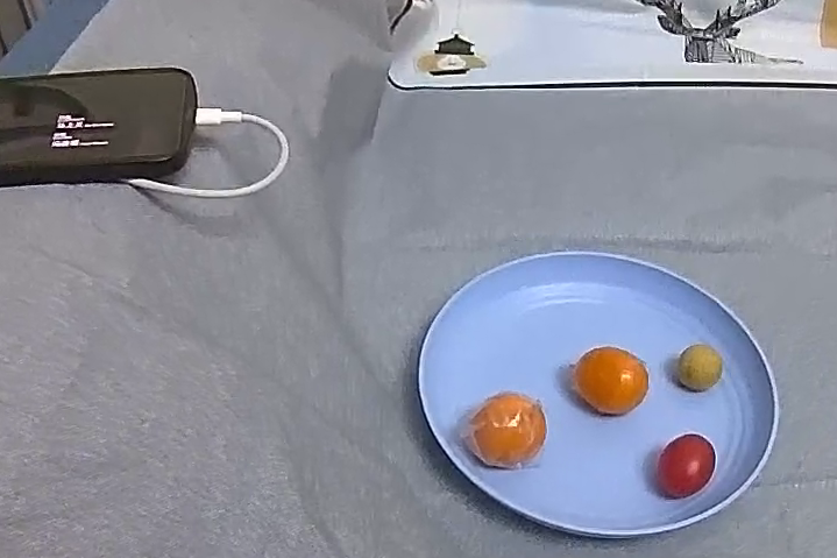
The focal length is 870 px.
How far is the red tomato at (687,464) away from the black phone at (65,127), in centimeters? Just the number.
35.0
Give me the width of the blue plate at (518,326), please. (in centimeters) Just the number.
20.0
How distant is the yellow-green fruit at (700,368) from the blue plate at (518,326), in centimeters? Just the number.
11.0
